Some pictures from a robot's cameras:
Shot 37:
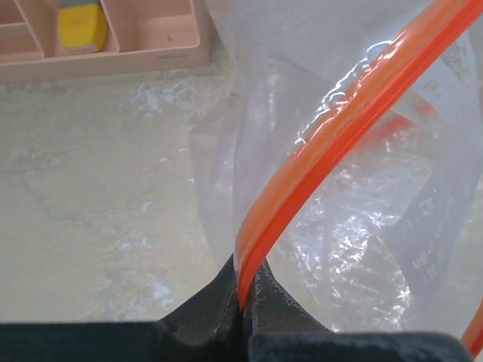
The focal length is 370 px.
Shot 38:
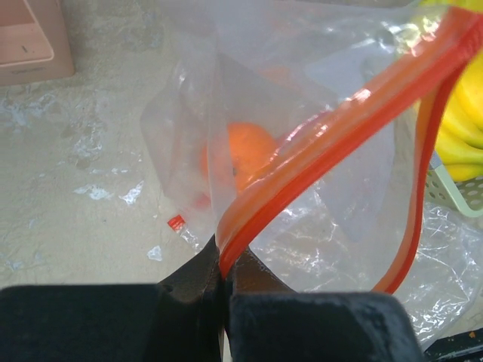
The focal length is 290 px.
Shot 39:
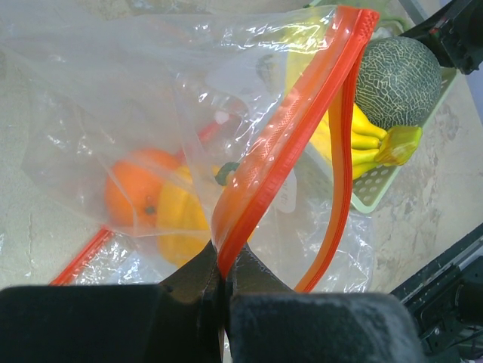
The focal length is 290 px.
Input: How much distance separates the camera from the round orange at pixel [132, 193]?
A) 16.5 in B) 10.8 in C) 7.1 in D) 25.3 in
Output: B
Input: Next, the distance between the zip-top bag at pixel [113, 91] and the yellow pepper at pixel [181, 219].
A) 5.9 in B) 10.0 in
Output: A
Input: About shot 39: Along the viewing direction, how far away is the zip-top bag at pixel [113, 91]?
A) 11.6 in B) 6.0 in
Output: A
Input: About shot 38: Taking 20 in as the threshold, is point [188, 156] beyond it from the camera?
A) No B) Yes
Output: A
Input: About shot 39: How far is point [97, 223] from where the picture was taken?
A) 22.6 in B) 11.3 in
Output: B
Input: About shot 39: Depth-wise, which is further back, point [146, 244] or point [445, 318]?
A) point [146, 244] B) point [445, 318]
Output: B
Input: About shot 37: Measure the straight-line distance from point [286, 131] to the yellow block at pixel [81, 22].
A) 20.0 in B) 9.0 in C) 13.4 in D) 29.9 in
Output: B
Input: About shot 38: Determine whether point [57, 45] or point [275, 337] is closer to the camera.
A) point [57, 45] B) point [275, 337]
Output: B
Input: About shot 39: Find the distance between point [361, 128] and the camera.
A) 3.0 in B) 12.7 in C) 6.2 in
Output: B
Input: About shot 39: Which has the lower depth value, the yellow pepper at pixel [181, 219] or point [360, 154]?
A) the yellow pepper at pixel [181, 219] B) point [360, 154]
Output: A
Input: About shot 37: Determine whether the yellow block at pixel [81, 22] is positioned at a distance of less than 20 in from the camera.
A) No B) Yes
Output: B
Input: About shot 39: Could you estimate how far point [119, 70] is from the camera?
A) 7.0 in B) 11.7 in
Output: B
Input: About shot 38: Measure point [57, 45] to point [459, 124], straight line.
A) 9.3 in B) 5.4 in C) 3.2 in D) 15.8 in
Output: D
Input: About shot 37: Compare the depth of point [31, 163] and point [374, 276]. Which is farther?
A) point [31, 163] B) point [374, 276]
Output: A
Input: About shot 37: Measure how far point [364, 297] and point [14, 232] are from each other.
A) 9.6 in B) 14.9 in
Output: B
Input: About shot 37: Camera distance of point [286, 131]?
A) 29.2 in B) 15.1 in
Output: B
